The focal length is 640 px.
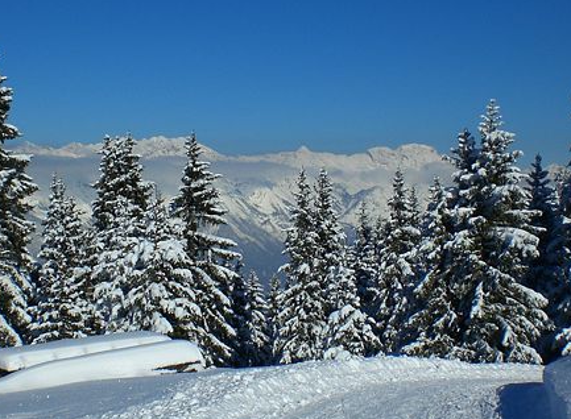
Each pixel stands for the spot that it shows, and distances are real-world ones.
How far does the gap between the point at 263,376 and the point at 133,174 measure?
21.5 m

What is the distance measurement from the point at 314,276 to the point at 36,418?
2236cm

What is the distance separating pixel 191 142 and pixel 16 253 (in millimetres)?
10140

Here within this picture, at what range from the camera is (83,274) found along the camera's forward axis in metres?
32.1

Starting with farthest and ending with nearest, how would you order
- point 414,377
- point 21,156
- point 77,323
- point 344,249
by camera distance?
1. point 344,249
2. point 77,323
3. point 21,156
4. point 414,377

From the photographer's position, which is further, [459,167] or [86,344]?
[459,167]

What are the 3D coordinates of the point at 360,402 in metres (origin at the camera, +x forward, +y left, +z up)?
(11.95, -1.42, -3.66)

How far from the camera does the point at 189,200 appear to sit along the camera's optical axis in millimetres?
30657

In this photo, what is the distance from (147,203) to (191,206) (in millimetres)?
3564

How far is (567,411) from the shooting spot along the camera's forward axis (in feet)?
28.3

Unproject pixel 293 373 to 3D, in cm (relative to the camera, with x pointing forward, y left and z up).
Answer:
(1391, -17, -363)

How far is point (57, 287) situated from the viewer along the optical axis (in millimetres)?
30978

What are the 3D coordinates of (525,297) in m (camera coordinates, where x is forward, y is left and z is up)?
(25.95, -9.48, -3.53)

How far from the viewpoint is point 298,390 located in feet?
42.8

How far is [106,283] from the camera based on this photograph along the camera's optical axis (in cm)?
2740

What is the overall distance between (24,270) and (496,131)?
19.8 metres

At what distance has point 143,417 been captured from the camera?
389 inches

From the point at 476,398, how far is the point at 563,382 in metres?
1.80

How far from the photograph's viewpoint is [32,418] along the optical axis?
10481mm

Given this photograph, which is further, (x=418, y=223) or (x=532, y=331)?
(x=418, y=223)

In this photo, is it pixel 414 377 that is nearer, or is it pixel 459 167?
pixel 414 377

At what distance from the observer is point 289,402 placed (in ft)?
39.9

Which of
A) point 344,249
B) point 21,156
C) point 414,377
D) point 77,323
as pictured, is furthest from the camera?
point 344,249
